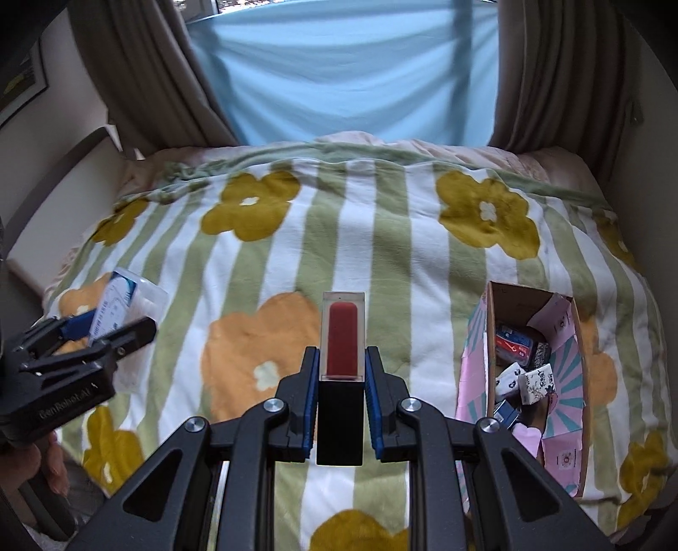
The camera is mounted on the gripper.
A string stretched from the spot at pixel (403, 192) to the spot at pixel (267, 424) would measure 58.0 centimetres.
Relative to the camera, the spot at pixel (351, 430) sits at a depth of 10.1 centimetres.
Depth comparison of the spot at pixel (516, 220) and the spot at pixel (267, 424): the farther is the spot at pixel (516, 220).
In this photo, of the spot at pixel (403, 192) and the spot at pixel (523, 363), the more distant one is the spot at pixel (403, 192).
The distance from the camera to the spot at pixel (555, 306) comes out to 30.8 centimetres.
